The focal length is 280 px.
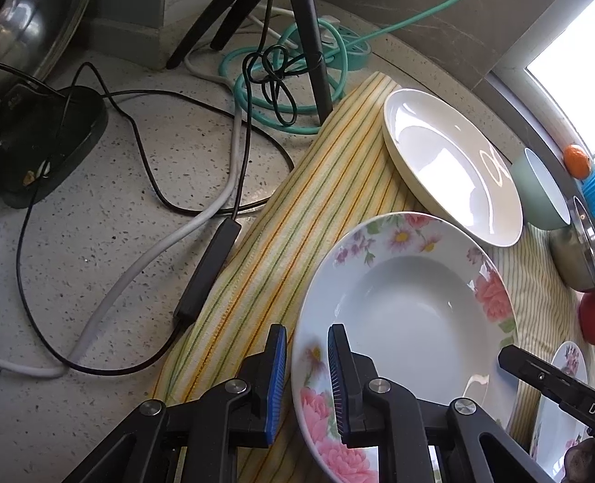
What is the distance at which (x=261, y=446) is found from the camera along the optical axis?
62 millimetres

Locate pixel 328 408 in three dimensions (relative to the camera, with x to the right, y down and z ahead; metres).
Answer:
(0.014, 0.077, 0.113)

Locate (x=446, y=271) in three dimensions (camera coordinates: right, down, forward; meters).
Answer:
(0.103, 0.019, 0.174)

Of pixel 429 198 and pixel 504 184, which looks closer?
pixel 429 198

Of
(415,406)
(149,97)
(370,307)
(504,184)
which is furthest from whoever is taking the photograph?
(504,184)

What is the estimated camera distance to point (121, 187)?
0.179 meters

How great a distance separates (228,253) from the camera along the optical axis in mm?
167

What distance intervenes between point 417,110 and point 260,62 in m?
0.175

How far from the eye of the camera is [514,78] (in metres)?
0.364

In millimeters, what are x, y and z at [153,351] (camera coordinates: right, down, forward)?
(-88, 65, 145)

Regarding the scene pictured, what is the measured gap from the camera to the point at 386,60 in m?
0.387

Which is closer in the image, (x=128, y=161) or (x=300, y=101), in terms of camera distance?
(x=128, y=161)

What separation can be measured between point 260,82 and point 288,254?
13.9cm

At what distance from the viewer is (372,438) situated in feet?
0.201

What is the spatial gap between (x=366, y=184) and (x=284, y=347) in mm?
140

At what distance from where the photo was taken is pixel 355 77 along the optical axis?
0.329 metres

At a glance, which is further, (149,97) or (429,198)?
(149,97)

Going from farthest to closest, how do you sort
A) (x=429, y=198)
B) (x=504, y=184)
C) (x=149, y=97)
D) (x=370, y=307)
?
(x=504, y=184) > (x=149, y=97) > (x=429, y=198) > (x=370, y=307)

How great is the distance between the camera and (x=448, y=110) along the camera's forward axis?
10.07 inches

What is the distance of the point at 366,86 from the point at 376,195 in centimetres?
14.9

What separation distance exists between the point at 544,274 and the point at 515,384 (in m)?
0.192

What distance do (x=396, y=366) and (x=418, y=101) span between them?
248 millimetres

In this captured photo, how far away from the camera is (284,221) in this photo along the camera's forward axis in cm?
16.8
